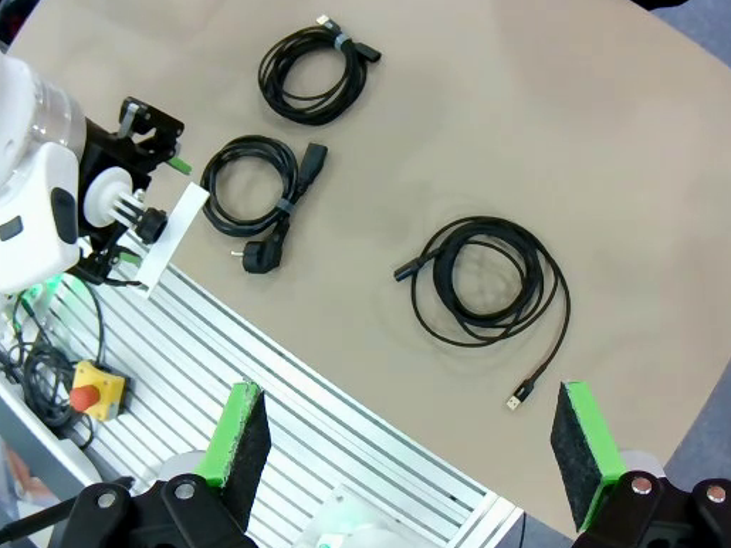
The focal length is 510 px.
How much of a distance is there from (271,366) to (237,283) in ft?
0.61

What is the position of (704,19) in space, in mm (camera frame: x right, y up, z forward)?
(1122, 853, 1305)

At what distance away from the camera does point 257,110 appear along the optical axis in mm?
608

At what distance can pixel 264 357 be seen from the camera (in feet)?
2.41

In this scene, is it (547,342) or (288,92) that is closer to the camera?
(547,342)

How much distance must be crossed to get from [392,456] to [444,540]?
15.0 cm

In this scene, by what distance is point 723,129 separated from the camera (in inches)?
19.70

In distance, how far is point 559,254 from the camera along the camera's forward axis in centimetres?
53.1

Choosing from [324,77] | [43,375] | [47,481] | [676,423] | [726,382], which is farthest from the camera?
[726,382]

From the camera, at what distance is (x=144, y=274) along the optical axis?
0.29 m

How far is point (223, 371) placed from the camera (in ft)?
2.45

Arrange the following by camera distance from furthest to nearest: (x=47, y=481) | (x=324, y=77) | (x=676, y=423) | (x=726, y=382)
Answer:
(x=726, y=382) → (x=47, y=481) → (x=324, y=77) → (x=676, y=423)

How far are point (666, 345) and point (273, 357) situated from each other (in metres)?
0.52

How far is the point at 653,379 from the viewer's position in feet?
1.64

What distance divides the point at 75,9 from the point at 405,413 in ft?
2.66

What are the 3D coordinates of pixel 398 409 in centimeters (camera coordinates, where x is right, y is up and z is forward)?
(3.5, -14.8, 55.1)

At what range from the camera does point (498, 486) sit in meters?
0.52

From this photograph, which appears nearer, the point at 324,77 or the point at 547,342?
the point at 547,342

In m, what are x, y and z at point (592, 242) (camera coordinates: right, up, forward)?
(0.247, 0.035, 0.525)

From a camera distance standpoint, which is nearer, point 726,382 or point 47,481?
point 47,481

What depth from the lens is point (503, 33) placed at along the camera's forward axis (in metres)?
0.56

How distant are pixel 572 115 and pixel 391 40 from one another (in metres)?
0.23

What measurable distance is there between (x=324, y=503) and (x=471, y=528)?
216 mm
